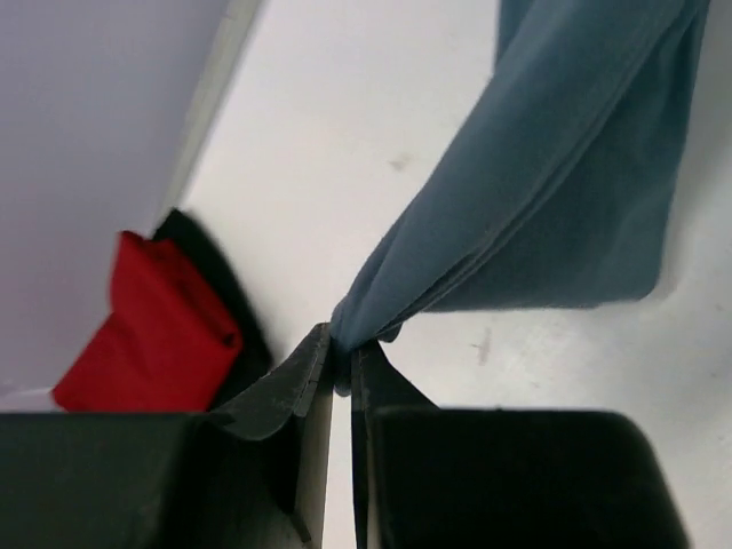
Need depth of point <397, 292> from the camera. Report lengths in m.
I'd say 0.150 m.

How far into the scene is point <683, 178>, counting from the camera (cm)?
Roughly 26.7 cm from the viewpoint.

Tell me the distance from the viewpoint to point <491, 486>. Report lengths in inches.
That's 1.2 in.

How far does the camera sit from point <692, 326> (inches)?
Close to 10.4 in.

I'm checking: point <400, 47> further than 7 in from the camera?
Yes

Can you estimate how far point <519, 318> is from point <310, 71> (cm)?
The distance is about 31.2 cm.

